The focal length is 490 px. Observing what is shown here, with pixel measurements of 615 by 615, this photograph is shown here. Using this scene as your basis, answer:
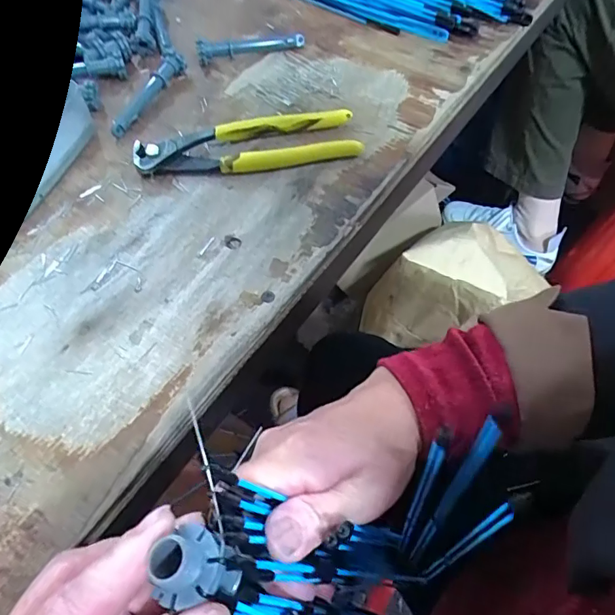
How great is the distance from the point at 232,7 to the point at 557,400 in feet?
1.588

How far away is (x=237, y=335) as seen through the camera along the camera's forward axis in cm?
29.3

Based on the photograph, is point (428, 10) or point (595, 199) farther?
point (595, 199)

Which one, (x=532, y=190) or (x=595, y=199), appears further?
(x=595, y=199)

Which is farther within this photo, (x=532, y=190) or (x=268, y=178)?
(x=532, y=190)

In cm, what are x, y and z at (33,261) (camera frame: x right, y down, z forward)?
(-18.5, -3.1, 32.9)

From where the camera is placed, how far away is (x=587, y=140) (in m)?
0.998

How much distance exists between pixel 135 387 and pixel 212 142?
20.2cm

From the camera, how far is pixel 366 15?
489 mm

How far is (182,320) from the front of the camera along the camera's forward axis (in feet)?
0.988

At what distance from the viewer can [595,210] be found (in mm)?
1241

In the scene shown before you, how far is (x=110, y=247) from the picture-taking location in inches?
13.20

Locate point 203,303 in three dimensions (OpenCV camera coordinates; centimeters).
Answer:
(-6.5, -0.3, 30.8)

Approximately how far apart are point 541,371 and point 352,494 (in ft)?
0.394

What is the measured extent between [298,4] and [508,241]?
2.053ft

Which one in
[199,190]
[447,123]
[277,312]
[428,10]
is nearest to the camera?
[277,312]

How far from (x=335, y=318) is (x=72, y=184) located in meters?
0.628

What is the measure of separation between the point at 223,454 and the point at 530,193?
0.822 meters

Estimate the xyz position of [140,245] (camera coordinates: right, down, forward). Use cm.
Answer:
(-11.4, -4.3, 33.5)

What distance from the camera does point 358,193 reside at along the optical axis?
0.351 metres

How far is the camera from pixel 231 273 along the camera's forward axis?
0.319 m

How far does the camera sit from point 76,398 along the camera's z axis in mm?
276

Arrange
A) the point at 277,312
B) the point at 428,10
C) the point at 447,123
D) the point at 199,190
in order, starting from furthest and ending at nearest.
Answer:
1. the point at 428,10
2. the point at 447,123
3. the point at 199,190
4. the point at 277,312
